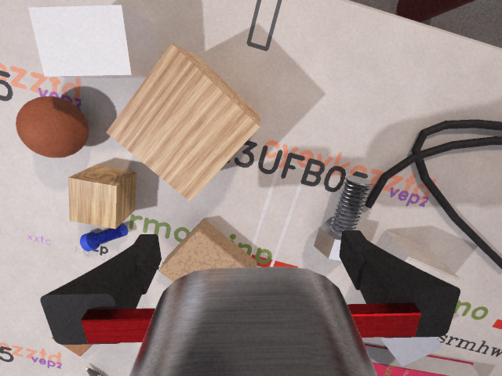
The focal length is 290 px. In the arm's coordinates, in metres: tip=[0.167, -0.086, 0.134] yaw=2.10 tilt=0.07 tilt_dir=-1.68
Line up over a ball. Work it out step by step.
Ball: pixel (52, 127)
Going straight down, the gripper lands at: (254, 191)
Gap right in the picture ≈ -0.129 m
Gap up in the picture ≈ 0.059 m
Picture right, in the arm's axes = (cos(yaw), sin(yaw)) = (cos(2.10), sin(2.10)) = (-0.505, 0.863)
Picture up, in the arm's axes = (-sin(yaw), cos(yaw)) = (-0.863, -0.505)
Move = gap right × picture right + gap up × picture up = -0.129 × (-0.505, 0.863) + 0.059 × (-0.863, -0.505) = (0.014, -0.141) m
New position = tip + move = (0.167, -0.086) + (0.014, -0.141) = (0.181, -0.227) m
Distance to move = √(0.014² + (-0.141)²) = 0.142 m
Lined up to begin with (within 0.02 m)? 0.142 ≥ 0.02, so no
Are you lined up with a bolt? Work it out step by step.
Bolt: pixel (343, 216)
Going straight down, the gripper lands at: (254, 191)
Gap right in the picture ≈ 0.067 m
Gap up in the picture ≈ -0.012 m
Picture right, in the arm's axes = (cos(yaw), sin(yaw)) = (cos(2.10), sin(2.10)) = (-0.505, 0.863)
Picture up, in the arm's axes = (-sin(yaw), cos(yaw)) = (-0.863, -0.505)
Move = gap right × picture right + gap up × picture up = 0.067 × (-0.505, 0.863) + (-0.012) × (-0.863, -0.505) = (-0.023, 0.064) m
New position = tip + move = (0.167, -0.086) + (-0.023, 0.064) = (0.144, -0.022) m
Distance to move = √((-0.023)² + 0.064²) = 0.068 m
Lined up (within 0.02 m)? 0.068 ≥ 0.02, so no
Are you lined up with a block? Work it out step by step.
Block: pixel (184, 121)
Going straight down, the gripper lands at: (254, 191)
Gap right in the picture ≈ -0.037 m
Gap up in the picture ≈ 0.064 m
Picture right, in the arm's axes = (cos(yaw), sin(yaw)) = (cos(2.10), sin(2.10)) = (-0.505, 0.863)
Picture up, in the arm's axes = (-sin(yaw), cos(yaw)) = (-0.863, -0.505)
Move = gap right × picture right + gap up × picture up = -0.037 × (-0.505, 0.863) + 0.064 × (-0.863, -0.505) = (-0.037, -0.064) m
New position = tip + move = (0.167, -0.086) + (-0.037, -0.064) = (0.130, -0.150) m
Distance to move = √((-0.037)² + (-0.064)²) = 0.074 m
Lined up (within 0.02 m)? 0.074 ≥ 0.02, so no
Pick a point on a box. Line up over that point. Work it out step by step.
Box: pixel (204, 253)
Going straight down, the gripper lands at: (254, 191)
Gap right in the picture ≈ -0.041 m
Gap up in the picture ≈ -0.044 m
Picture right, in the arm's axes = (cos(yaw), sin(yaw)) = (cos(2.10), sin(2.10)) = (-0.505, 0.863)
Picture up, in the arm's axes = (-sin(yaw), cos(yaw)) = (-0.863, -0.505)
Move = gap right × picture right + gap up × picture up = -0.041 × (-0.505, 0.863) + (-0.044) × (-0.863, -0.505) = (0.059, -0.013) m
New position = tip + move = (0.167, -0.086) + (0.059, -0.013) = (0.226, -0.099) m
Distance to move = √(0.059² + (-0.013)²) = 0.060 m
Lined up to begin with (within 0.02 m)? 0.060 ≥ 0.02, so no
